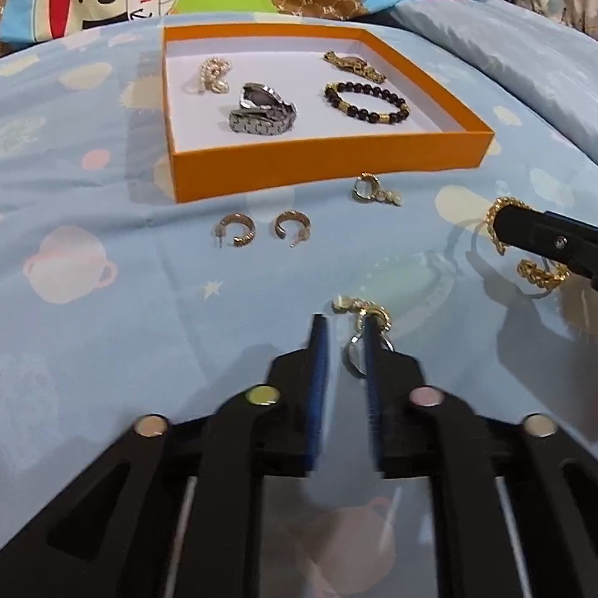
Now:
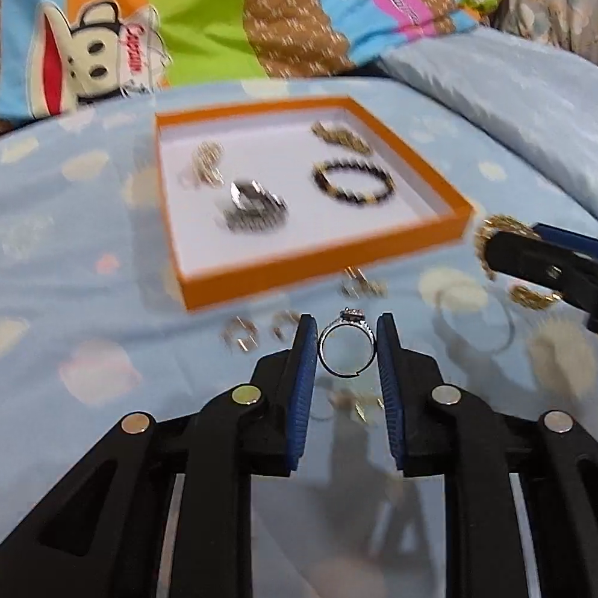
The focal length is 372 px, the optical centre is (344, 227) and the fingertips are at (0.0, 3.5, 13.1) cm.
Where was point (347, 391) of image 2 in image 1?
[353, 300]
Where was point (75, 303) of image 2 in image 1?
[56, 196]
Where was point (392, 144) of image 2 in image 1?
[407, 73]
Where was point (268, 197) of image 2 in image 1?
[276, 98]
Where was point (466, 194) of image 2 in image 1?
[485, 120]
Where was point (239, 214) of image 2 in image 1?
[245, 114]
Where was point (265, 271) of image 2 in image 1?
[269, 166]
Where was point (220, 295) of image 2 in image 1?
[216, 190]
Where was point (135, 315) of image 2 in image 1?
[119, 207]
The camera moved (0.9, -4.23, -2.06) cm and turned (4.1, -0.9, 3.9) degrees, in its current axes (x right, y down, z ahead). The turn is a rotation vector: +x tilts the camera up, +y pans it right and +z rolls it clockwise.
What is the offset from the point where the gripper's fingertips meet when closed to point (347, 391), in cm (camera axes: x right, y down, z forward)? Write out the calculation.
Same point in image 1: (353, 300)
Lens distortion: too large to triangulate
Depth ≈ 17.9 cm
Right of the camera ≈ 0.1 cm
Down from the camera ≈ 8.5 cm
Offset = (right, down, depth) − fingertips = (0.1, 8.5, 17.9) − (0.0, 3.5, 13.1) = (0.1, 5.0, 4.8) cm
Between the fingers? no
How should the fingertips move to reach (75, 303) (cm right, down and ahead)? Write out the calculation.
Same point in image 1: (56, 196)
Lens distortion: too large to triangulate
Depth ≈ 18.1 cm
Right of the camera ≈ -16.6 cm
Down from the camera ≈ 4.6 cm
Offset = (right, down, depth) − fingertips = (-16.6, 4.6, 18.1) − (0.0, 3.5, 13.1) = (-16.6, 1.1, 5.0) cm
Between the fingers? no
